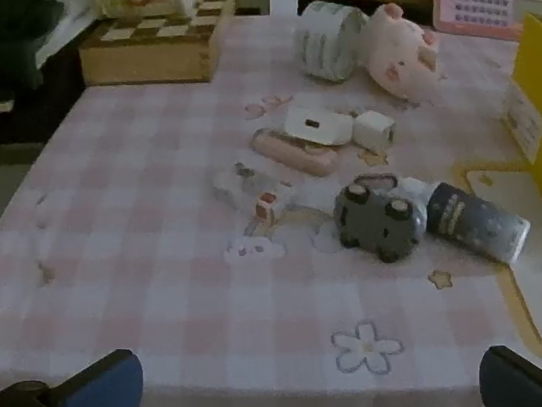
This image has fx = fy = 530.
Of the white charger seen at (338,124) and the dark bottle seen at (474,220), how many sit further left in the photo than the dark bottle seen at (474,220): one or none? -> one
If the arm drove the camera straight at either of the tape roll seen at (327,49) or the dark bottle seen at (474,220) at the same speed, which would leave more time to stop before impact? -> the tape roll
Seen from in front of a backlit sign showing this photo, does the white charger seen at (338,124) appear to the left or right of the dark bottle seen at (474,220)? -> left
